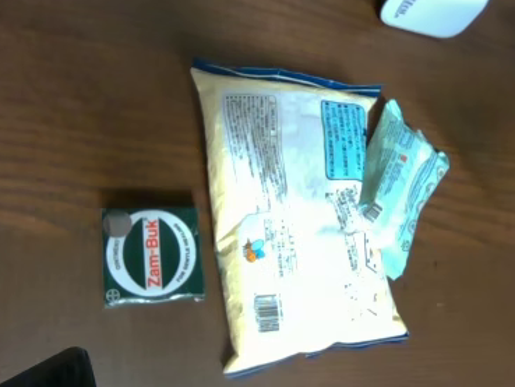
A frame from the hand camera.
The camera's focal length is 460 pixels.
- Estimate the camera's range to the small green square Zam-Buk tin. Answer in cm. Digits only.
= 29.4
- Quick one: is the small green square Zam-Buk tin under 9.6 cm wide? Reply YES or NO.
= YES
